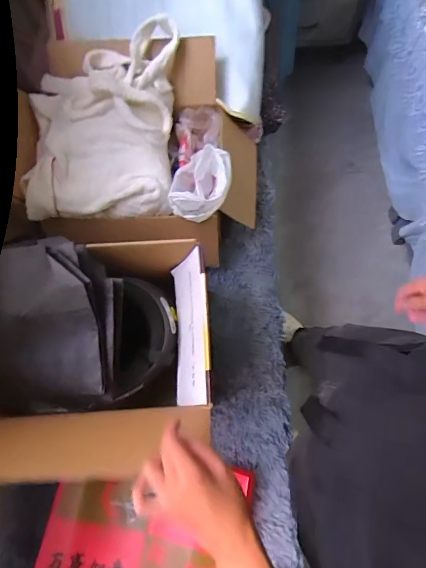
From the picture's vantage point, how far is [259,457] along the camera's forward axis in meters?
0.781

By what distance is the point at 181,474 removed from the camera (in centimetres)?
39.1

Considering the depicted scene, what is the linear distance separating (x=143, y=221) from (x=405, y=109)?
109.4cm

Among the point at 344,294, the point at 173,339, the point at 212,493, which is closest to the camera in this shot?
the point at 212,493

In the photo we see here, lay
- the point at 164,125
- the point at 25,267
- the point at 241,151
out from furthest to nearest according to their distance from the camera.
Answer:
1. the point at 241,151
2. the point at 164,125
3. the point at 25,267

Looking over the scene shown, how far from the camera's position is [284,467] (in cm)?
77.9

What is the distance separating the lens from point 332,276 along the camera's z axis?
153.0 centimetres

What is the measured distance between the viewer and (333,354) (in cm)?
63.9

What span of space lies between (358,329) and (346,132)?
1.194 m

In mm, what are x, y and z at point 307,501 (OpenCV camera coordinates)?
(106, 244, 419)

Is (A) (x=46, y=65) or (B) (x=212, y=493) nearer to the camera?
(B) (x=212, y=493)

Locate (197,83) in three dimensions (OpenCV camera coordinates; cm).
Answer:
(-3.6, -45.7, 85.2)

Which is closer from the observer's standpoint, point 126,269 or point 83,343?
point 83,343

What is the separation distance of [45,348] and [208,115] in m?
0.635

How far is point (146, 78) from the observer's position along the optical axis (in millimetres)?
779

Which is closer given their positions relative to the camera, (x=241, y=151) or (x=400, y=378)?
(x=400, y=378)

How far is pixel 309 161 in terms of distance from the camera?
5.139 ft

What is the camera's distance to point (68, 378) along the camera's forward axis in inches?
22.68

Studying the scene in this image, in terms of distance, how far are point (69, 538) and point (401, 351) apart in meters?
0.714

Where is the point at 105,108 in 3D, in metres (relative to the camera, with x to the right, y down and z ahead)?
(-0.219, -0.360, 0.766)

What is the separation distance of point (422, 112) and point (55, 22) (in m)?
1.113

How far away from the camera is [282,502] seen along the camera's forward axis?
29.77 inches

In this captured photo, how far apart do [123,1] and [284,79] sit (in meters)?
0.873
